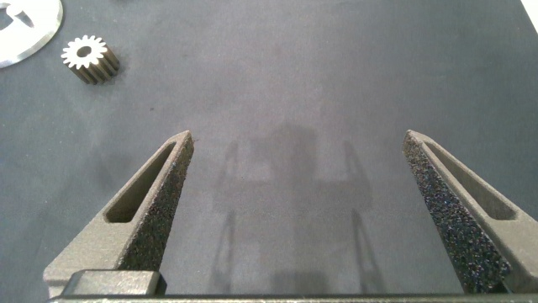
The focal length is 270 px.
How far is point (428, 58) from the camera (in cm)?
28.5
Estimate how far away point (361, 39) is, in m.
0.295
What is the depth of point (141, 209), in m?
0.080
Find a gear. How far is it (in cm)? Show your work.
Pixel: (90, 60)
Edges: (74, 73), (107, 45)
Size in pixels = √((107 - 74)² + (73 - 45)²) = 43 px
Physical size ≈ 4.1 cm
Distance from the camera = focal length · physical size / size in pixels = 270 · 4.1 / 43 = 25.7 cm
